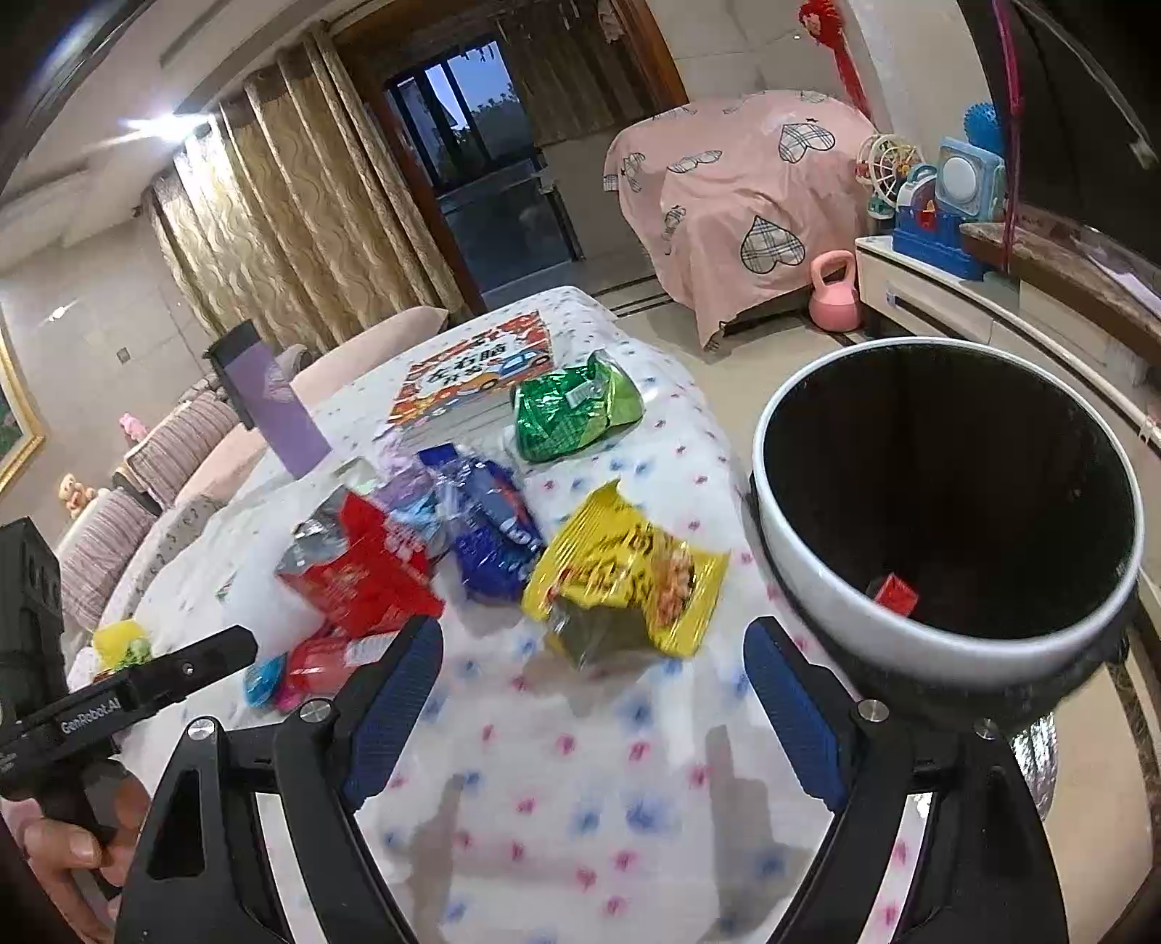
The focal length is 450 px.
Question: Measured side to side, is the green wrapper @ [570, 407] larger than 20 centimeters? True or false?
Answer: False

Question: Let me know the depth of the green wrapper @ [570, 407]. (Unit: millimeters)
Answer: 279 millimeters

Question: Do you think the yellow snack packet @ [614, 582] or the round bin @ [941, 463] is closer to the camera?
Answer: The yellow snack packet

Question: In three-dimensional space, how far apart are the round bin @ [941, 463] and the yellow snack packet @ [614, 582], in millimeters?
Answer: 242 millimeters

